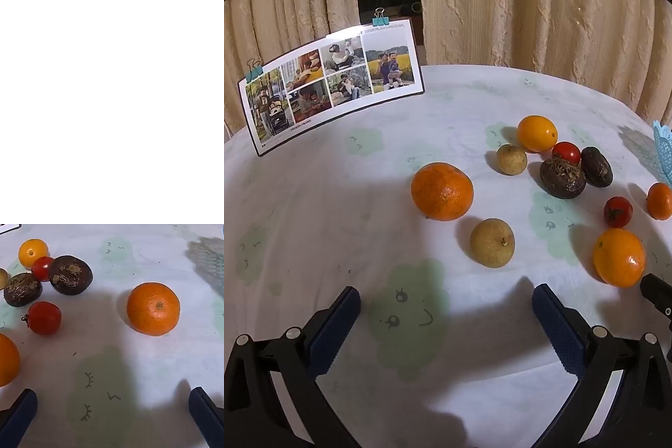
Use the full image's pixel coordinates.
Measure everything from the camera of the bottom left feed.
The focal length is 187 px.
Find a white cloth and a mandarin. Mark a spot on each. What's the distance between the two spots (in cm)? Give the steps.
White cloth: pixel (143, 231), depth ≈ 26.0 cm
Mandarin: pixel (153, 309), depth ≈ 12.0 cm
Gap across the image ≈ 15.5 cm
Depth gap = 26.0 − 12.0 = 14.0 cm
Distance = √(gap across the image² + depth gap²) = √(15.5² + 14.0²) = 20.9 cm
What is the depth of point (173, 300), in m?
0.12
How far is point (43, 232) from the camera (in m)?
0.28
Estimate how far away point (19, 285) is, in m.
0.15
